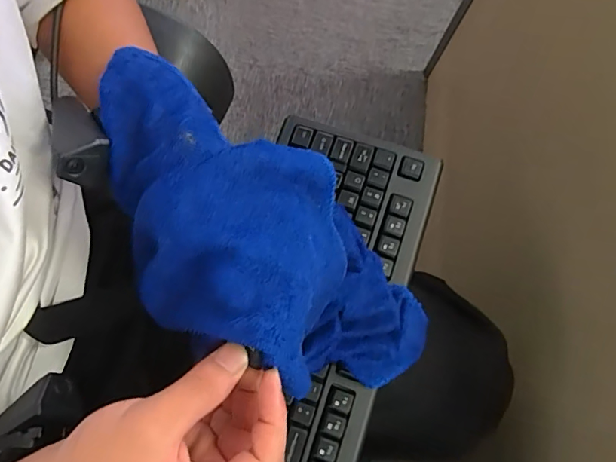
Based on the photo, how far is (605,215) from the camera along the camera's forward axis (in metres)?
0.984

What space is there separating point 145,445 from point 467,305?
0.368 meters

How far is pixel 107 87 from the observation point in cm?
27.8

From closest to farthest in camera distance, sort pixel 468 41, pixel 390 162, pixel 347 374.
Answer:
pixel 347 374
pixel 390 162
pixel 468 41

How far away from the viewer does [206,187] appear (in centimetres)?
24.6

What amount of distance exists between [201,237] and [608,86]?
95.5cm

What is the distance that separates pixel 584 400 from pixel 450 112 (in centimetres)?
63.8

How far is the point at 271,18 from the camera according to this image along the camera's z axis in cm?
112.2

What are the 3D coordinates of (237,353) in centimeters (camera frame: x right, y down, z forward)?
(-3.8, 6.4, 24.7)

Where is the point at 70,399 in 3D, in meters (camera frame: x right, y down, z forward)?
(-0.149, 0.105, 0.280)

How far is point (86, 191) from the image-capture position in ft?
1.291

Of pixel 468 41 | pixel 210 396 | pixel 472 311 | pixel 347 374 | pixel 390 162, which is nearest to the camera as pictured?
pixel 210 396

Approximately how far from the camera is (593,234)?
0.998 metres

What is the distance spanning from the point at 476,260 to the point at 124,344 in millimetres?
930

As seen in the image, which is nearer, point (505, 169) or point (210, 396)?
point (210, 396)

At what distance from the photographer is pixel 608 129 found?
97.1 centimetres

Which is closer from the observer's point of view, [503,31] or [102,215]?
[102,215]

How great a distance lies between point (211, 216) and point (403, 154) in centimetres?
24.9

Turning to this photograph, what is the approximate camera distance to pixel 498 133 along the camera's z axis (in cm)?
111.3

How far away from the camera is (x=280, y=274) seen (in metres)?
0.253

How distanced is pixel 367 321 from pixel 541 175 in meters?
0.863

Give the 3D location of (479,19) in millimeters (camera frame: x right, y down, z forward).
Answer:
(334, -418, 1007)

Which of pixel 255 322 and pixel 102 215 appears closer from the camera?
pixel 255 322
